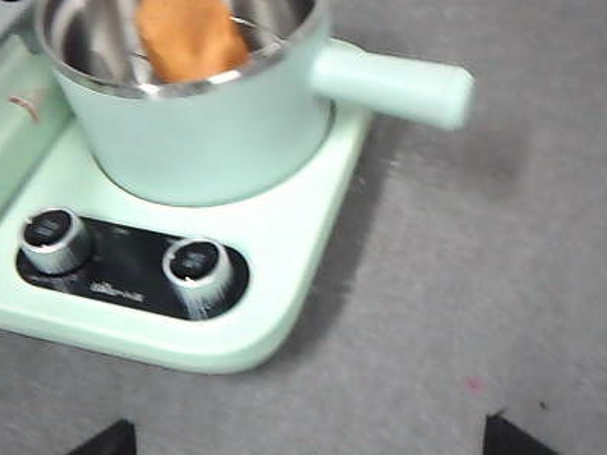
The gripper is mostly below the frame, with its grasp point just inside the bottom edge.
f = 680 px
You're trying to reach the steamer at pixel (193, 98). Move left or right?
Left.

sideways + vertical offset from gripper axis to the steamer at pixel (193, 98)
Left 5.4 cm, then up 3.3 cm.

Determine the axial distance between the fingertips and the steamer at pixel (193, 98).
About 23.6 cm.

